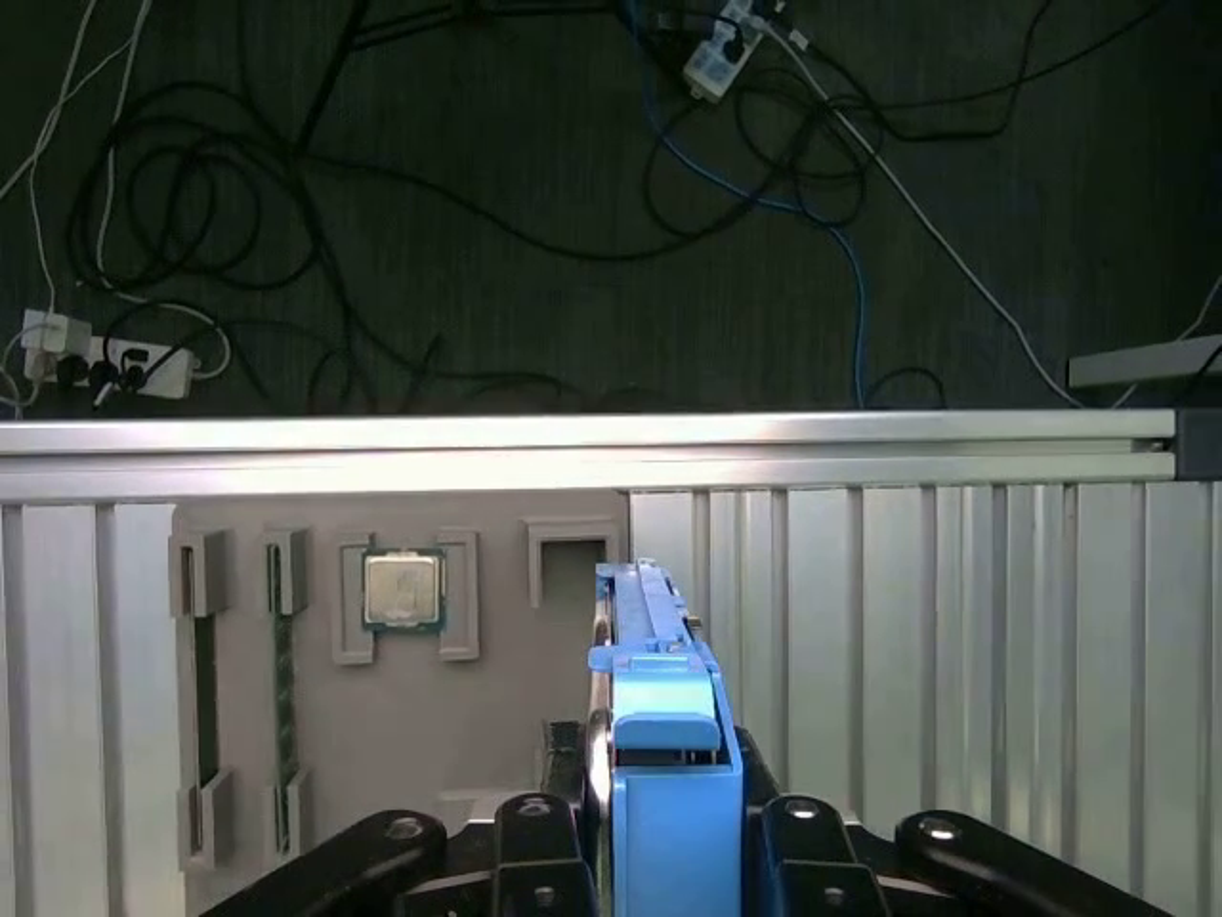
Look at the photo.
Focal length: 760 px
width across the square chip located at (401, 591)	3.4 cm
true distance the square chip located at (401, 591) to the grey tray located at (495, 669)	5.8 cm
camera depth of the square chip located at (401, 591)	33.9 cm
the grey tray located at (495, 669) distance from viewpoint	35.4 cm
